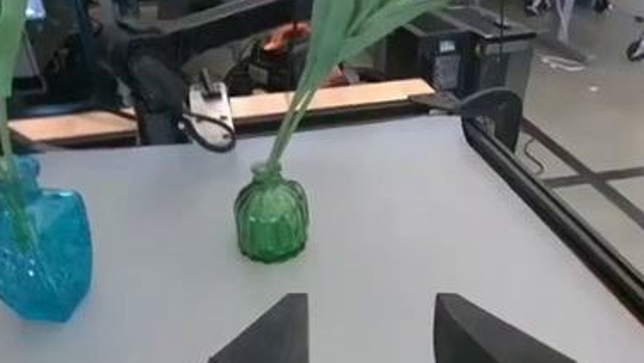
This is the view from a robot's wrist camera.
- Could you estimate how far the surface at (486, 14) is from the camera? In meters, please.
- 2.395 meters
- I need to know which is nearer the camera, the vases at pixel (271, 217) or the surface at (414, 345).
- the surface at (414, 345)
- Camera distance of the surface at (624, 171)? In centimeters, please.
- 230.2 centimeters
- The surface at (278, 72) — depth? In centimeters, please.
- 186.1 centimeters
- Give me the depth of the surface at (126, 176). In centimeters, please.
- 60.4 centimeters
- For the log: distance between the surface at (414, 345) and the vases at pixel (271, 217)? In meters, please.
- 0.161 meters
